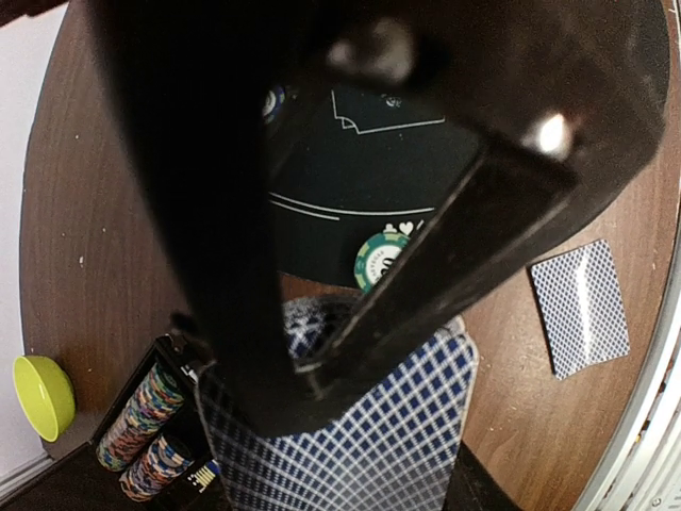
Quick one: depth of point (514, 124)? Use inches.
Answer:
1.3 inches
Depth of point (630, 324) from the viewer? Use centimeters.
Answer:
20.1 centimeters
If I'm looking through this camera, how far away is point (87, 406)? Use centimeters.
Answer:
33.7 centimeters
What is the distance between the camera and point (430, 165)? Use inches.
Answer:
8.7 inches
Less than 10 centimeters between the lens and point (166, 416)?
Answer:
no
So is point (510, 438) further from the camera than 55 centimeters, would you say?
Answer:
no
